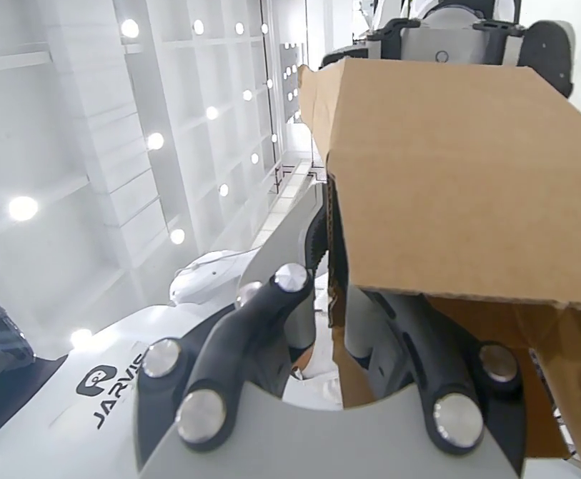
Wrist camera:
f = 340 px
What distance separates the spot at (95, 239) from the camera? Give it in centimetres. Approx. 443.0 cm.
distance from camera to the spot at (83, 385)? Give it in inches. Approx. 14.1 in.
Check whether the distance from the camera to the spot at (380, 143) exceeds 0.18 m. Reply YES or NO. NO.
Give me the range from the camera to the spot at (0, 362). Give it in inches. Approx. 17.8 in.
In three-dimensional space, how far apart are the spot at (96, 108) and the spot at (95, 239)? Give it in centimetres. Approx. 152.5 cm.
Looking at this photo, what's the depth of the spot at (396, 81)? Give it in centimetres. Approx. 11.4 cm.
